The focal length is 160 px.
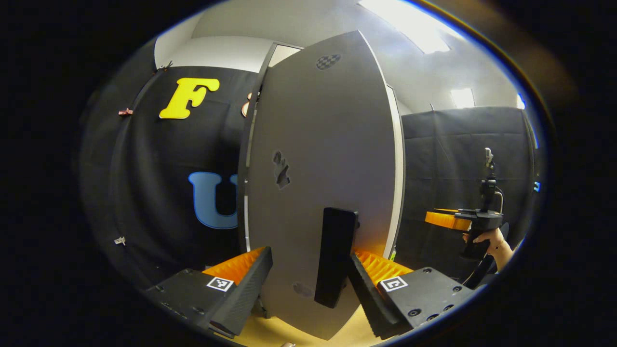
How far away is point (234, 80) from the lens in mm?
640

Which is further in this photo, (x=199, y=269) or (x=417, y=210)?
(x=417, y=210)

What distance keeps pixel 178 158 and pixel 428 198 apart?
1.70 m

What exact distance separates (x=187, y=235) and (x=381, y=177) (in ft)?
2.56

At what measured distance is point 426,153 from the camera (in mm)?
1052

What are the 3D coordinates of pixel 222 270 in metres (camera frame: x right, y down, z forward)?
(-0.064, 0.081, 0.081)

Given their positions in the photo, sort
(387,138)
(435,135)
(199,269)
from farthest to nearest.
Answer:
1. (435,135)
2. (199,269)
3. (387,138)

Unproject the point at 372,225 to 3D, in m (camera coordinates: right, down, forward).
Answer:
(0.060, 0.052, 0.127)

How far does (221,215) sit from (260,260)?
0.61m

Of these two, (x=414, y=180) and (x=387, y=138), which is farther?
(x=414, y=180)

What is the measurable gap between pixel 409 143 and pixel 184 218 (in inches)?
69.08

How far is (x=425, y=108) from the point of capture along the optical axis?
1.68 meters

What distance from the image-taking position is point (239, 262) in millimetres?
99

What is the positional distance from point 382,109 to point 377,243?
14.5 centimetres

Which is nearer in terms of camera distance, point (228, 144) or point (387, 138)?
point (387, 138)

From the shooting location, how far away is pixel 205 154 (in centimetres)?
57.2

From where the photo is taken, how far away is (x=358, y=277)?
0.08 m

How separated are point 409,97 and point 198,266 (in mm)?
3101

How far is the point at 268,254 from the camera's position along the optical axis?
0.430 feet

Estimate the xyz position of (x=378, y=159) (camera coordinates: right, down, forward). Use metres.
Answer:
(0.064, -0.016, 0.129)

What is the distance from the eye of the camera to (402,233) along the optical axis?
1.14 metres

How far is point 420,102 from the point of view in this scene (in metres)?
1.64

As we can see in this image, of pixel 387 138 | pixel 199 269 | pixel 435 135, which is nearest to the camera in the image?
pixel 387 138
